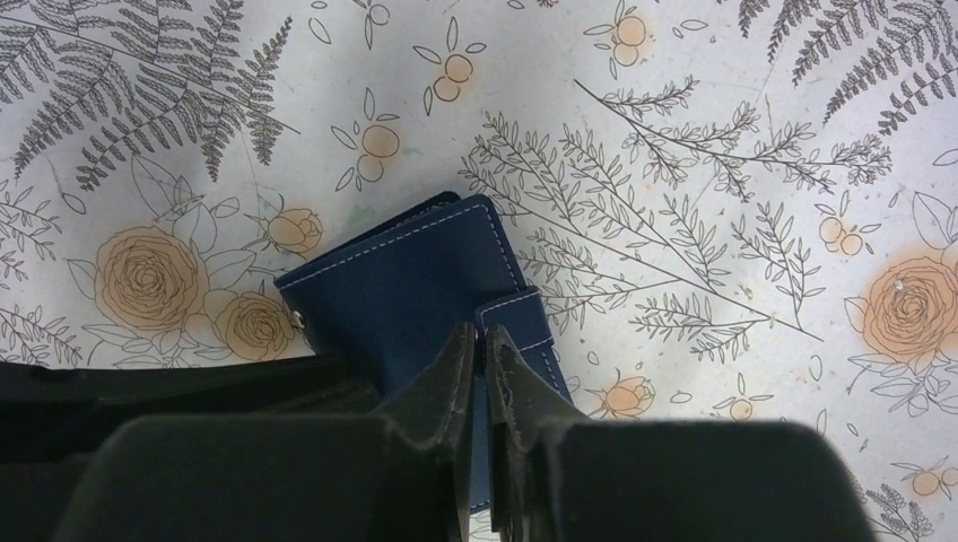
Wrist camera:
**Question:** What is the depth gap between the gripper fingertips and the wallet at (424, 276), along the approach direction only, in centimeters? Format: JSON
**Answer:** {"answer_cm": 2.1}

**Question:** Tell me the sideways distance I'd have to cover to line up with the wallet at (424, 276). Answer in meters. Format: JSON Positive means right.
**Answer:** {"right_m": -0.019}

